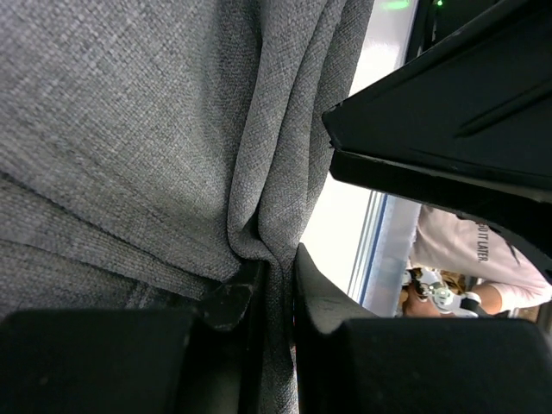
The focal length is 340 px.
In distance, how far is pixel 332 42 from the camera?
124 mm

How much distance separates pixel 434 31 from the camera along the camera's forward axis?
34.6 centimetres

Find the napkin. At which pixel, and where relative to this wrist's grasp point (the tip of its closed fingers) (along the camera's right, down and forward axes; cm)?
[155, 147], offset (-3.0, -3.4, -6.4)

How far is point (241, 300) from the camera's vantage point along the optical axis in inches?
3.45

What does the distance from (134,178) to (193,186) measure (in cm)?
2.0

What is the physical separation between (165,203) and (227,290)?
30 mm

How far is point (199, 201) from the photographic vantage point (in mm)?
103

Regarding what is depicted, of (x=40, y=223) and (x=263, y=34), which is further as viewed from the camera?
(x=263, y=34)

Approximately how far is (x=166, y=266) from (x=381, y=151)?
0.073 metres

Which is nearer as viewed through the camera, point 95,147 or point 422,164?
point 95,147

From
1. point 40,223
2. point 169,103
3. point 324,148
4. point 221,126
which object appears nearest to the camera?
point 40,223

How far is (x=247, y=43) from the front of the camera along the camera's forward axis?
10.8cm

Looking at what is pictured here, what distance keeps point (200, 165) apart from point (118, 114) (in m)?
0.030

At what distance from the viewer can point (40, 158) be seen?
0.063 metres

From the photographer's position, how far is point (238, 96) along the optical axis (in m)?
0.111

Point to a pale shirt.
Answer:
[483,259]

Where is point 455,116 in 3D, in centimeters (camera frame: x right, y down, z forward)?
(4.7, -2.5, 9.1)

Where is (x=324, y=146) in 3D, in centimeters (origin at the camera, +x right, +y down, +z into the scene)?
(1.7, -2.4, 13.2)

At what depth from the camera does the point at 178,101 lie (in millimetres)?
89
